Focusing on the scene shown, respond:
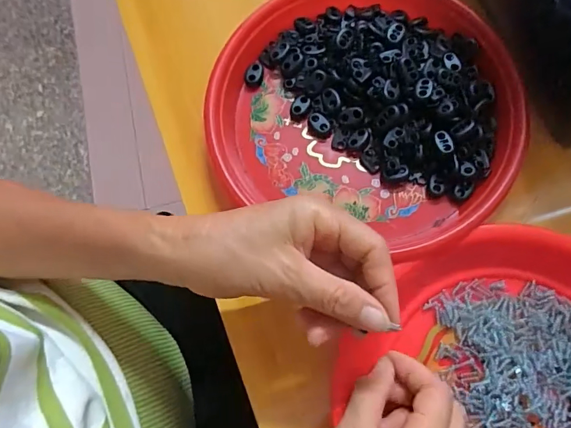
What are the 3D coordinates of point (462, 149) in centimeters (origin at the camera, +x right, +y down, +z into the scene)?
(13.3, -4.8, 31.5)

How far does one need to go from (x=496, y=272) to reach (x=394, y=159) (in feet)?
0.365

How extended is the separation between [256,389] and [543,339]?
20.1 centimetres

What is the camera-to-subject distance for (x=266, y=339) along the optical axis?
0.319m

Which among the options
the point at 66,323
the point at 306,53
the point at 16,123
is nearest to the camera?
the point at 66,323

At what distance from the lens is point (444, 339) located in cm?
29.8

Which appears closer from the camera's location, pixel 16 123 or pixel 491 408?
pixel 491 408

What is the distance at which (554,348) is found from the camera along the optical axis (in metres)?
0.287

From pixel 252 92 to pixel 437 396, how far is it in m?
0.265

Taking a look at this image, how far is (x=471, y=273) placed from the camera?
308 mm

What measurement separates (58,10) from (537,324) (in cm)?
109.2

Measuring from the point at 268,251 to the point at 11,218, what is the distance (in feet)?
0.565

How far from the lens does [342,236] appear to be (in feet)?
0.786

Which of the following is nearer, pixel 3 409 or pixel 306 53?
pixel 3 409

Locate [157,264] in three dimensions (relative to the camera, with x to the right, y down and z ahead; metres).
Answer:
(-0.071, 0.028, 0.251)

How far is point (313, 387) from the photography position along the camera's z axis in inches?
12.12

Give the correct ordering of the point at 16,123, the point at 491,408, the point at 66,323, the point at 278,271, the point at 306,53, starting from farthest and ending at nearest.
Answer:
the point at 16,123 > the point at 306,53 > the point at 66,323 > the point at 491,408 > the point at 278,271

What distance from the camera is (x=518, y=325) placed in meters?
0.293

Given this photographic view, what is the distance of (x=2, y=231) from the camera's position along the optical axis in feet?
0.938

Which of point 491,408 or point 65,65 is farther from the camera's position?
point 65,65

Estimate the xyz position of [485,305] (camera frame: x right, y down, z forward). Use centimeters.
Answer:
(14.1, 6.4, 30.0)

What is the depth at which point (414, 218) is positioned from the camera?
323 millimetres

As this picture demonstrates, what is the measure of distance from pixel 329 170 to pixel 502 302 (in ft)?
0.520
